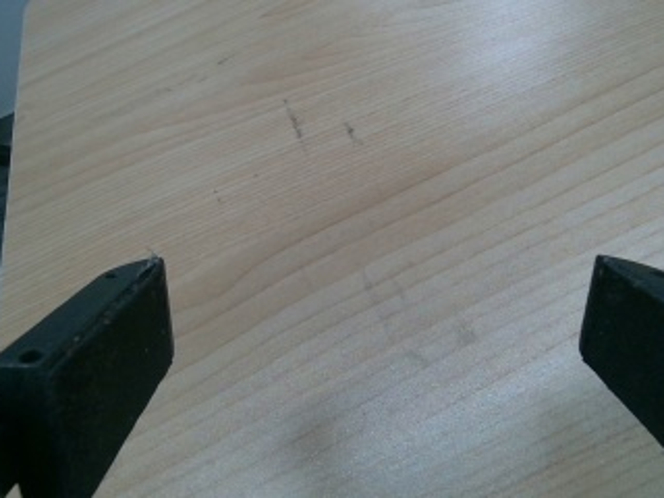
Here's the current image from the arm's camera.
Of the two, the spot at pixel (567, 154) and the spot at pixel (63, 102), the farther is the spot at pixel (63, 102).
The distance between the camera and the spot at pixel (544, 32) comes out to 20.2 cm.
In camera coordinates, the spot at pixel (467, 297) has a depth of 14.7 cm.
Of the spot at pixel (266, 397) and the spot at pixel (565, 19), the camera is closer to the spot at pixel (266, 397).
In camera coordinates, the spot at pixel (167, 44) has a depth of 27.1 cm.
